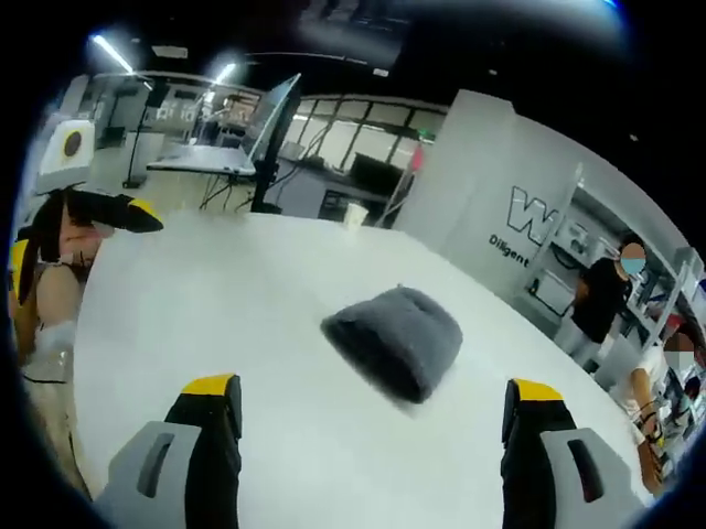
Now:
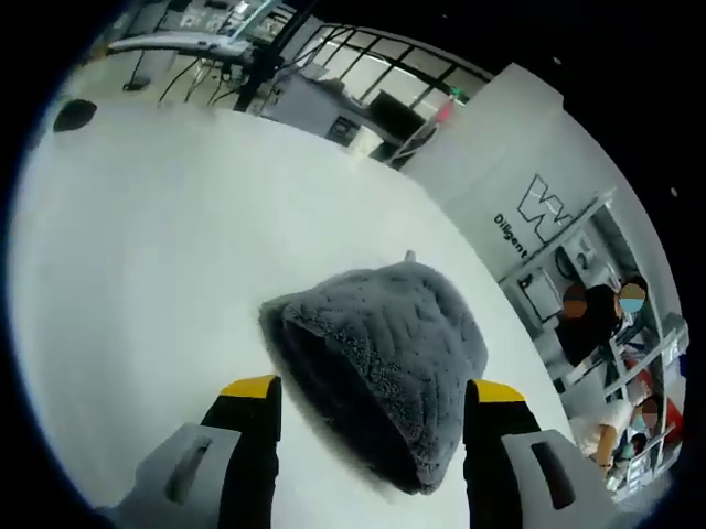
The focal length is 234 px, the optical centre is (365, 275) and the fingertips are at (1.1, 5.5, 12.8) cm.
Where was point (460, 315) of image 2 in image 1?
[433, 309]
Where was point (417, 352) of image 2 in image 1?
[408, 329]
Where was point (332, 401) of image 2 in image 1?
[367, 356]
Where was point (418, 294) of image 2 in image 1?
[403, 302]
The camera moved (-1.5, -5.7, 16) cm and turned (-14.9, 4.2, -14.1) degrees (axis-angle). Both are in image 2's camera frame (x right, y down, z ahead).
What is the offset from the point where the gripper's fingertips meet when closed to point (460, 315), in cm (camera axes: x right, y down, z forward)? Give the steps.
In image 1: (433, 309)
Lens distortion: small
Without the rotation = (433, 309) rotated by (14.9, -4.2, 14.1) degrees = (412, 261)
Parallax in y = 261 - 315 = -54 px
Pixels from centre = 261 - 275 = -14 px
Depth = (focal length * move down - pixels from centre * move ahead) / parallax = (234 * (-5.7) - (-14) * 16) / (-54) = (-1333.8 - (-224)) / (-54) = -1109.8 / (-54) = 20.6 cm
Right of the camera ~ 9.0 cm
Down from the camera ~ 3.9 cm
Offset = (right, down, depth) - fingertips = (9.0, 3.9, 20.6) - (1.1, 5.5, 12.8) = (7.9, -1.6, 7.8) cm
Between the fingers? no
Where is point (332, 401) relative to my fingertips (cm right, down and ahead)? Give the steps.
In image 1: (367, 356)
Lens distortion: noticeable, but triangulation still works here
Without the rotation = (367, 356) rotated by (14.9, -4.2, 14.1) degrees = (339, 289)
Parallax in y = 289 - 401 = -112 px
Pixels from centre = 289 - 275 = 14 px
Depth = (focal length * move down - pixels from centre * move ahead) / parallax = (234 * (-5.7) - 14 * 16) / (-112) = (-1333.8 - 224) / (-112) = -1557.8 / (-112) = 13.9 cm
Right of the camera ~ -2.2 cm
Down from the camera ~ 8.5 cm
Offset = (right, down, depth) - fingertips = (-2.2, 8.5, 13.9) - (1.1, 5.5, 12.8) = (-3.3, 3.0, 1.1) cm
Between the fingers? no
